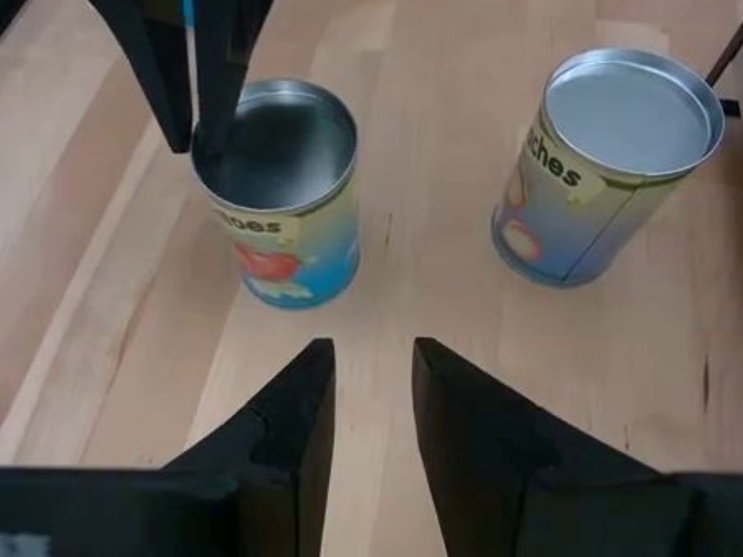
what's the side-to-side gap from the fingers to the can near (626,129)
(Unit: cm)

It comes to 10.9 cm to the right.

Is the gripper going to be short of the can near (626,129) even after moving 7 cm in the direction it points?

Yes

